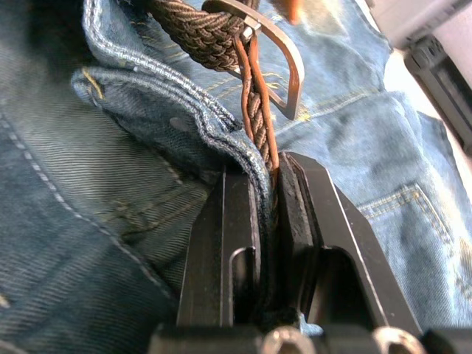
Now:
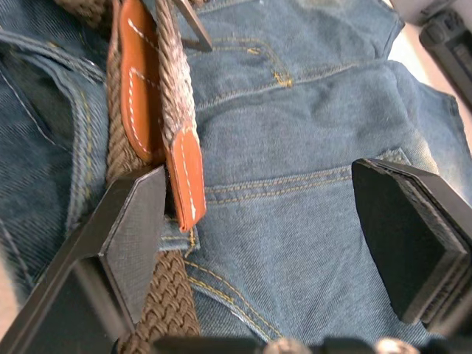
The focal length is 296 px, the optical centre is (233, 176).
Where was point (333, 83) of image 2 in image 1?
[346, 118]
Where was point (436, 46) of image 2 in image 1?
[422, 71]
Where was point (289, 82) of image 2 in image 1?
[307, 117]
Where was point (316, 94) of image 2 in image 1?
[329, 130]
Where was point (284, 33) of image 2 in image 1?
hidden
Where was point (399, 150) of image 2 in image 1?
[416, 186]
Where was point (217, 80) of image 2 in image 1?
hidden
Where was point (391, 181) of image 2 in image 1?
on the gripper
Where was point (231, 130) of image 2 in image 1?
hidden
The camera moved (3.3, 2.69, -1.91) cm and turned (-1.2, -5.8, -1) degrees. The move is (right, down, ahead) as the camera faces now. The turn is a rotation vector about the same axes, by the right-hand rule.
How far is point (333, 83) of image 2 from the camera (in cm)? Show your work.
Match in image 1: (346, 118)
Lens distortion: small
Corrected for the turn = (346, 118) rotated by (1.2, 5.8, 1) degrees = (384, 111)
Parallax in x = 384 - 333 = 51 px
Pixels from centre = 384 - 233 = 151 px
Depth = (focal length × move right - pixels from centre × move ahead) / parallax = (296 × 3.3 - 151 × (-1.91)) / 51 = (976.8 - (-288.41)) / 51 = 1265.21 / 51 = 24.8 cm
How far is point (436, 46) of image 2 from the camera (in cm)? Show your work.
Match in image 1: (422, 71)
Lens distortion: small
Corrected for the turn = (422, 71) rotated by (1.2, 5.8, 1) degrees = (471, 60)
Parallax in x = 471 - 436 = 35 px
Pixels from centre = 471 - 233 = 238 px
Depth = (focal length × move right - pixels from centre × move ahead) / parallax = (296 × 3.3 - 238 × (-1.91)) / 35 = (976.8 - (-454.58)) / 35 = 1431.38 / 35 = 40.9 cm
